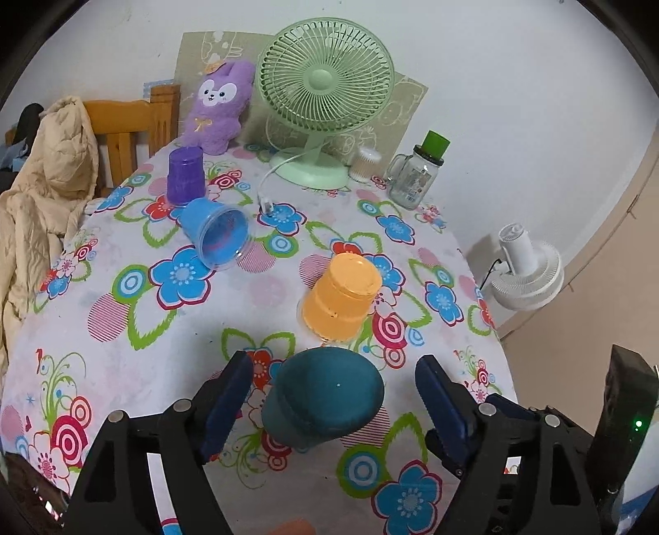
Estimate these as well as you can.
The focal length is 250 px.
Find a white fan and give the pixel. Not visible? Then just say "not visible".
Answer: [525, 272]
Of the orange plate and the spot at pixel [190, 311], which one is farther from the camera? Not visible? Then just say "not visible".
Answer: not visible
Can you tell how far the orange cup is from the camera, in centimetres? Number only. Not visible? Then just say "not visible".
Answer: 22.4
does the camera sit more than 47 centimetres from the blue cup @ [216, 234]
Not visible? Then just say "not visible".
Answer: No
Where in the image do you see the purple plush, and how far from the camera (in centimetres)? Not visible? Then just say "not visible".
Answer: [218, 106], 37.8 centimetres
